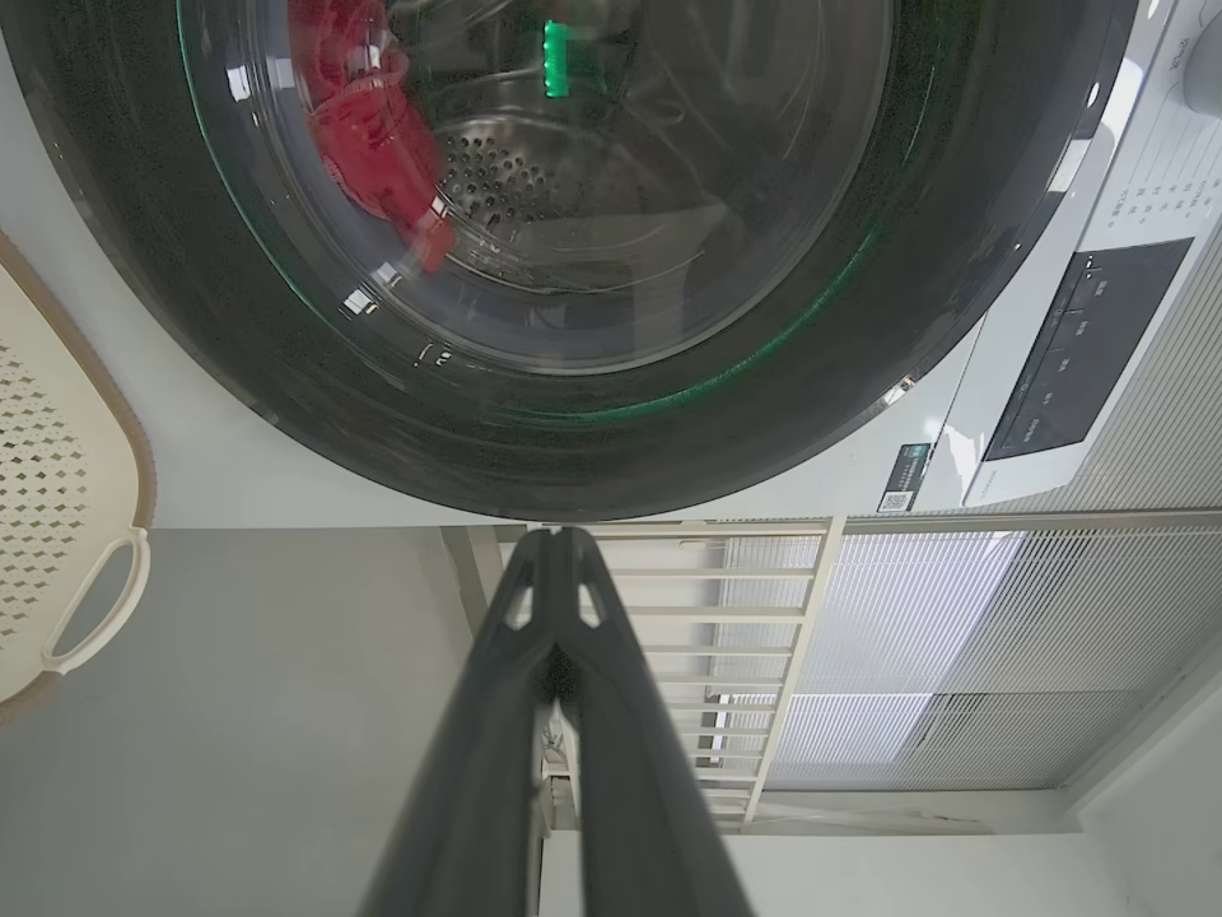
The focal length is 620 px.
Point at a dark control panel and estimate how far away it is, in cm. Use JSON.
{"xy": [1083, 350], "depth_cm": 39.1}
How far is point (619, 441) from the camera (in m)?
0.397
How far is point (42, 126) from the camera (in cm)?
28.5
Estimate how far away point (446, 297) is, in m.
0.404
